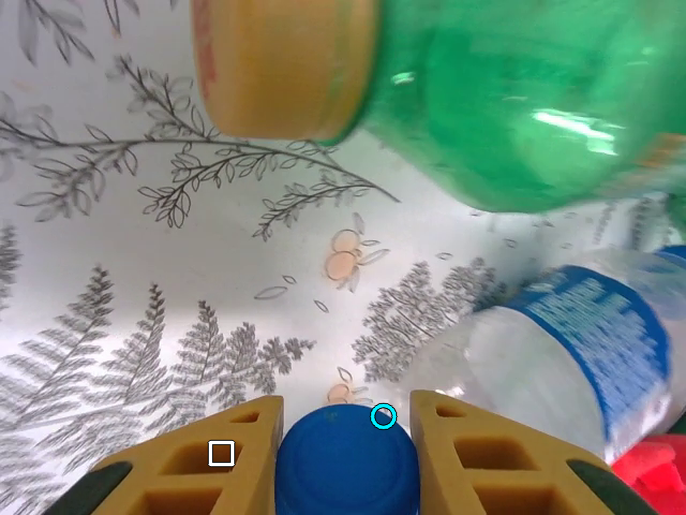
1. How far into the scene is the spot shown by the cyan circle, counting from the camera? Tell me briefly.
0.083 m or so.
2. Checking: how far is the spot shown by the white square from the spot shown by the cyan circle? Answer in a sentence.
It's about 0.031 m.
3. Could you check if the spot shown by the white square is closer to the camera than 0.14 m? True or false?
true
